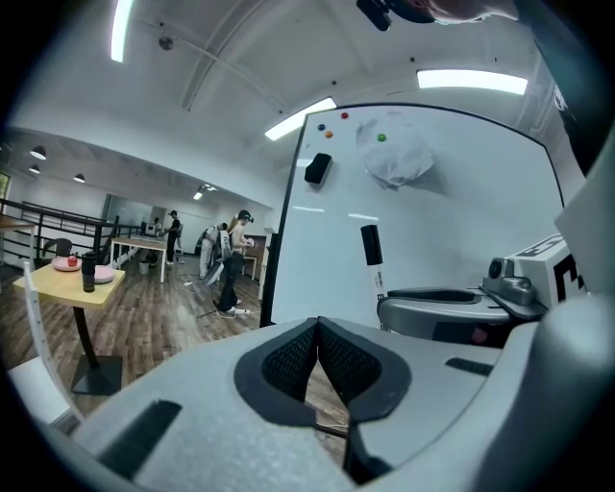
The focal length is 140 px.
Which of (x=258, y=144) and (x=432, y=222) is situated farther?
(x=258, y=144)

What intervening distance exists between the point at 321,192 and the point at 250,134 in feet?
10.180

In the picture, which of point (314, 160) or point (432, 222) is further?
point (314, 160)

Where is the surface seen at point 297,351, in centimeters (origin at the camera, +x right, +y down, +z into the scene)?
(-0.8, 6.2, 7.4)

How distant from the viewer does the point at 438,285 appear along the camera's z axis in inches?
11.85

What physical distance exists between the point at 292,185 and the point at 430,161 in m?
0.441

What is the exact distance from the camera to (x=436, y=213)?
321 mm

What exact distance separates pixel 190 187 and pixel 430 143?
5.175 m

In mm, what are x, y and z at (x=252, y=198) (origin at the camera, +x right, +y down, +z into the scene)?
(-1356, -1083, 3103)

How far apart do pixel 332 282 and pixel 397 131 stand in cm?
53.5

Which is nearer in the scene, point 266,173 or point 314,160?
point 314,160

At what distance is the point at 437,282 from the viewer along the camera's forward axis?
0.303 meters

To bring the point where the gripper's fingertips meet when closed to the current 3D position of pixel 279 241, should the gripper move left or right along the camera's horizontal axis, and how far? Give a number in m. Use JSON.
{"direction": "left", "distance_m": 0.119}

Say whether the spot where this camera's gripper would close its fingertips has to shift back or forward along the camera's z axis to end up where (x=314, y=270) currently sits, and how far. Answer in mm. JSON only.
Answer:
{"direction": "forward", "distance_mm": 326}

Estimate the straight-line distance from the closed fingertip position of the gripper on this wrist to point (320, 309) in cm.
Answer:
33.5

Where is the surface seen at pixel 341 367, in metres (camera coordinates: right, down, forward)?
(0.018, 0.074, 0.071)

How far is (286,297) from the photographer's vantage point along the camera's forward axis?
0.459 metres

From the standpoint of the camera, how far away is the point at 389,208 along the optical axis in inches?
14.69

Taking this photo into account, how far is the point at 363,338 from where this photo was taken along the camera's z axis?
70mm

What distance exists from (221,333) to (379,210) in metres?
1.975

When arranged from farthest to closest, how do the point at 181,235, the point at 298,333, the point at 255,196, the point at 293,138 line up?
the point at 181,235 > the point at 255,196 > the point at 293,138 > the point at 298,333

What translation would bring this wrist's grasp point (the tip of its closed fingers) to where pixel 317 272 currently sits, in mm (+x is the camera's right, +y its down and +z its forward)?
(11, 28, 321)

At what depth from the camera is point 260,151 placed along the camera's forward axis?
9.443 ft

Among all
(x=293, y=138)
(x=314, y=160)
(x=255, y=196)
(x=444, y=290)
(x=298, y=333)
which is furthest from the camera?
(x=255, y=196)

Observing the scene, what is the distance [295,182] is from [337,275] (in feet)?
1.166

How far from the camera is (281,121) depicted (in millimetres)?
1617

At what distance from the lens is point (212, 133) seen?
201.4 centimetres
